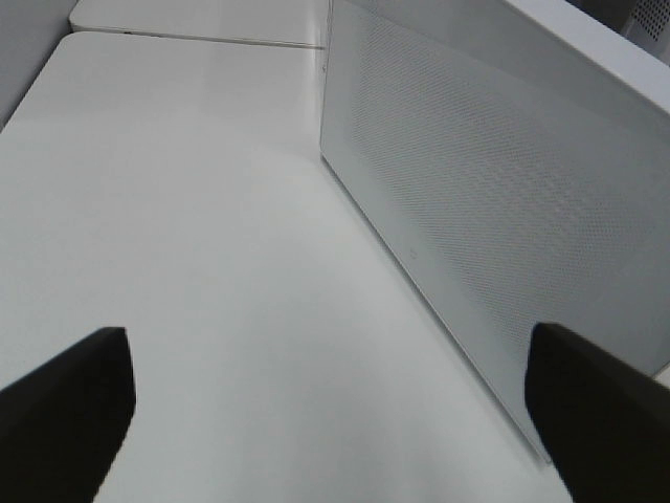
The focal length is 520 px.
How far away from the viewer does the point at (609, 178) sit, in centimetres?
Estimated at 23.1 centimetres.
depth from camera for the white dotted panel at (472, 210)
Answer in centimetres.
The white dotted panel at (472, 210) sits about 32.2 centimetres away.
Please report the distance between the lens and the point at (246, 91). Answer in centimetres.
Close to 57.2 centimetres.
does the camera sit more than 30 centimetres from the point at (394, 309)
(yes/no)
yes
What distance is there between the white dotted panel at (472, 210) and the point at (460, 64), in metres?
My estimate is 0.087 metres.
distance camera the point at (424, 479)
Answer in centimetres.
The camera is 31.8 centimetres from the point at (424, 479).
